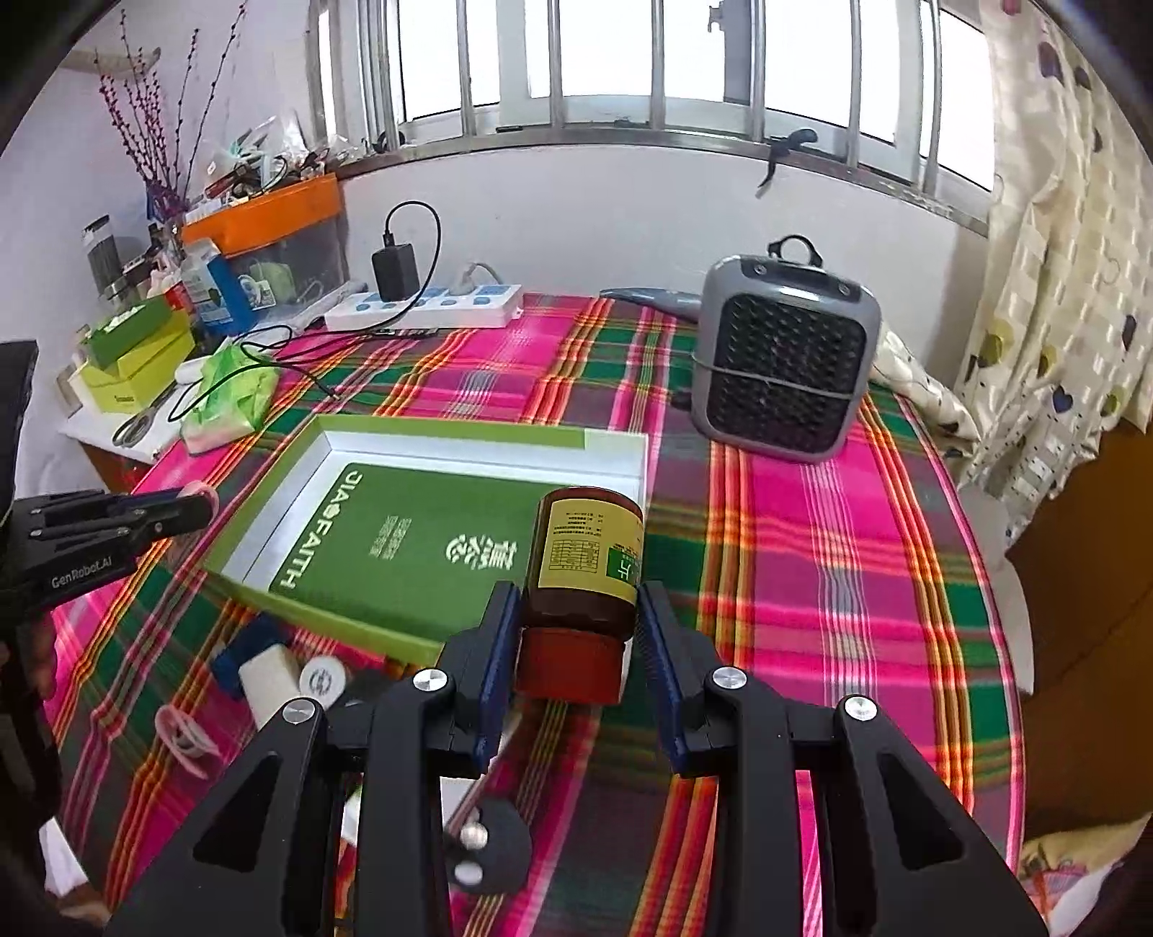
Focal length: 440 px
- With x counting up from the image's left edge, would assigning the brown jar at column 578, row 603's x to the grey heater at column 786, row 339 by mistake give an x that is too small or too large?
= too small
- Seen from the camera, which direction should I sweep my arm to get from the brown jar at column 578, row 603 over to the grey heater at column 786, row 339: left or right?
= right
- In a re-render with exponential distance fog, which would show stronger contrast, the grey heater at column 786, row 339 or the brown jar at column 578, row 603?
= the brown jar
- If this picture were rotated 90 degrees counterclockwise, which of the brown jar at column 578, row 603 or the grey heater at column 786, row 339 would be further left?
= the grey heater
